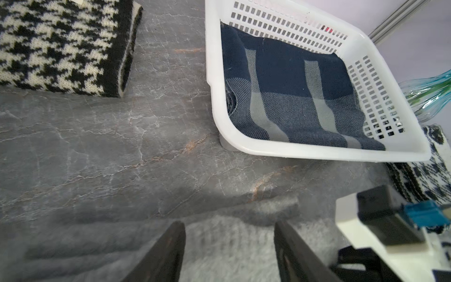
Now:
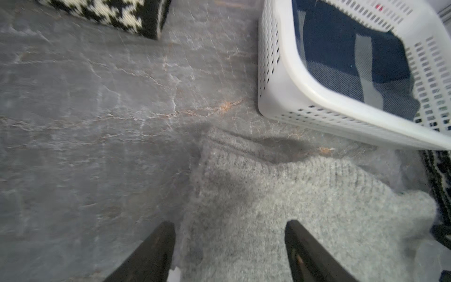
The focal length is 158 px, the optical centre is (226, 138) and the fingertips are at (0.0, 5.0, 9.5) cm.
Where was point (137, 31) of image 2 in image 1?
[100, 95]
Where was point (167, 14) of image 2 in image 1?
[129, 73]
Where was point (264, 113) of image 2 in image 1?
[225, 147]
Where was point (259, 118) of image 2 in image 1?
[224, 151]
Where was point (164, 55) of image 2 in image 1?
[129, 110]
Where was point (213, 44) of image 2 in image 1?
[175, 90]
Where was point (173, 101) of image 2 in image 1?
[140, 151]
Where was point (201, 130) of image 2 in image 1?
[168, 173]
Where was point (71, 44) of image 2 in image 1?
[39, 117]
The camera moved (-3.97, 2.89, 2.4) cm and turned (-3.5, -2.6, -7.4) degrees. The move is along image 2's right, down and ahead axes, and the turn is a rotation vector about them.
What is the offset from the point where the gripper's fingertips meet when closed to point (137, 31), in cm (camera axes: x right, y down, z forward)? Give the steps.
In image 1: (100, 95)
Lens distortion: small, but non-square pixels can throw off triangulation
Depth by eye ≈ 17.2 cm
Right of the camera ≈ -9.7 cm
Down from the camera ≈ -11.0 cm
From the fingertips = (right, down, depth) − fingertips = (-9.7, -11.0, 17.2) − (0.0, 5.0, 9.5) = (-9.7, -16.0, 7.7) cm
Between the fingers? no
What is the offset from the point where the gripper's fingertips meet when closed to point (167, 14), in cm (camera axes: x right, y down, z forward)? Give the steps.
In image 1: (129, 73)
Lens distortion: small, but non-square pixels can throw off triangulation
Depth by eye ≈ 19.6 cm
Right of the camera ≈ -7.3 cm
Down from the camera ≈ -14.5 cm
From the fingertips = (right, down, depth) − fingertips = (-7.3, -14.5, 19.6) − (0.0, 5.0, 9.5) = (-7.3, -19.5, 10.1) cm
Between the fingers? no
